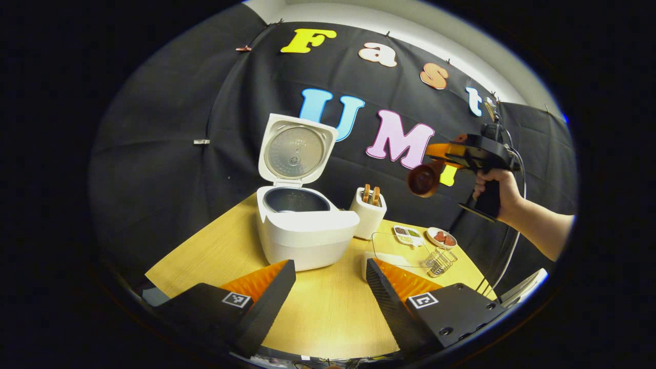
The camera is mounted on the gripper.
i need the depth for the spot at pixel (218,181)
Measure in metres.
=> Approximately 0.775 metres
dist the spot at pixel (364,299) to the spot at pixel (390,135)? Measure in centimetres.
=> Approximately 81.0 centimetres
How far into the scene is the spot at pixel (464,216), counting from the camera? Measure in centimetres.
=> Approximately 70.2 centimetres
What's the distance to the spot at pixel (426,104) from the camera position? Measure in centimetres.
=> Approximately 68.8 centimetres
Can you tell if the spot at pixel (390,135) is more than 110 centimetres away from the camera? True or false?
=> False
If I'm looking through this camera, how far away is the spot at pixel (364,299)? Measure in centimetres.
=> Approximately 31.8 centimetres
